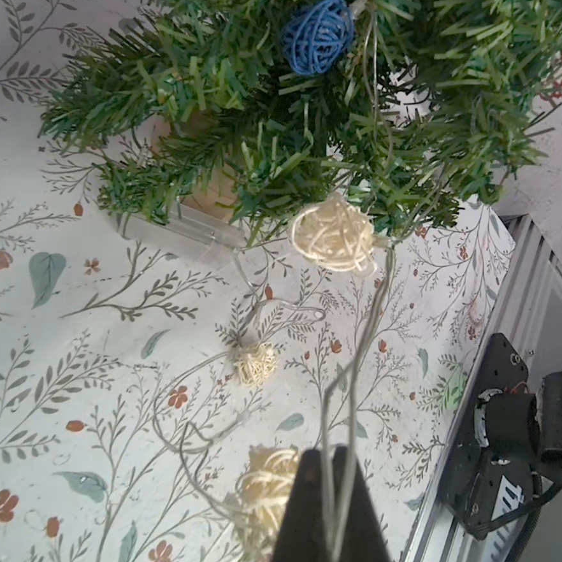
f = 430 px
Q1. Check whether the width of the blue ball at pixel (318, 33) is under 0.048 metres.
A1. yes

